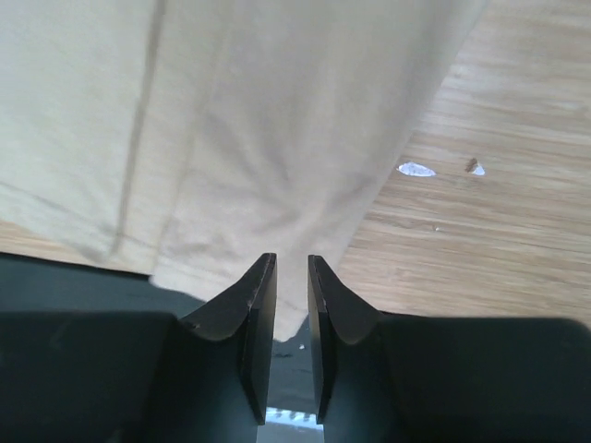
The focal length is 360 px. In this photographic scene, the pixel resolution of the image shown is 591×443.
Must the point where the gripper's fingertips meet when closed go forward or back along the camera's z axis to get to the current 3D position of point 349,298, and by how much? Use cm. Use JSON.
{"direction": "back", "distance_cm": 5.1}

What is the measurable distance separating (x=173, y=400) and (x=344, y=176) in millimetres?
152

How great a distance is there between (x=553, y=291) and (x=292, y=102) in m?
0.18

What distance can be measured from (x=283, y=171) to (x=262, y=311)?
97 millimetres

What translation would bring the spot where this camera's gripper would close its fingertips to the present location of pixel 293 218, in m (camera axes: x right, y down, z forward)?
(0.001, -0.019, 0.048)

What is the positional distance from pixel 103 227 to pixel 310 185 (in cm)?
12.5

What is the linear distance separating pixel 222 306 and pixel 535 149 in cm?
16.0

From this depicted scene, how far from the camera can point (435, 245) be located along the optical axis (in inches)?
7.78

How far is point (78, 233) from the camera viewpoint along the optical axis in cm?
21.6

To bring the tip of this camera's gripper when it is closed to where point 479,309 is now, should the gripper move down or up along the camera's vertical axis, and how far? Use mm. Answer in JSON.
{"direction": "down", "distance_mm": 35}

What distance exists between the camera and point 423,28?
14.7cm

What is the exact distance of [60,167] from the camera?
7.67 inches

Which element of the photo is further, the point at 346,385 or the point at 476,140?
the point at 476,140

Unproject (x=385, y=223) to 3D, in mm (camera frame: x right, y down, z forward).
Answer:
(47, 1, 194)

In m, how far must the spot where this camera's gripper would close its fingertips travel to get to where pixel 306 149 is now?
0.06

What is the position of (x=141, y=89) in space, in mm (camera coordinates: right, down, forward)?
(-73, -62, 170)

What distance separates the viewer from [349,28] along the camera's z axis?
0.490 ft

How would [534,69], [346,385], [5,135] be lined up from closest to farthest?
[346,385] < [534,69] < [5,135]

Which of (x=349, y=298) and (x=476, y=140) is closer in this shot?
(x=349, y=298)

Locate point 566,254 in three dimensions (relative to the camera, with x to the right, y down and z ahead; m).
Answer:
(0.145, 0.018, 0.193)

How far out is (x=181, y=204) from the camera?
0.652 feet

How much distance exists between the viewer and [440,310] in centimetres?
22.0

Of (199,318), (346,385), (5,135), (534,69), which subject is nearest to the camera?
(346,385)

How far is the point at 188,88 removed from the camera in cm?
16.8

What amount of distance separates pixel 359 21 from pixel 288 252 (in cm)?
12.1

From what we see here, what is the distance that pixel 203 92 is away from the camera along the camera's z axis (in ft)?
0.55
